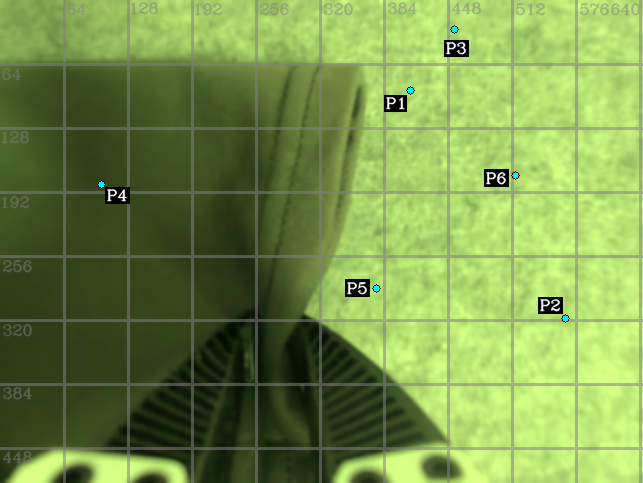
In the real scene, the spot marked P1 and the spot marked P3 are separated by 2.5cm, point to point.
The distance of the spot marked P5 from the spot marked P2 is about 6.0cm.
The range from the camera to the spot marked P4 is 13.7cm.
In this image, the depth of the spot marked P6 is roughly 14.7cm.
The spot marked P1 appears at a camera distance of 14.9cm.
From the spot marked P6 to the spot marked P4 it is 12.9cm.
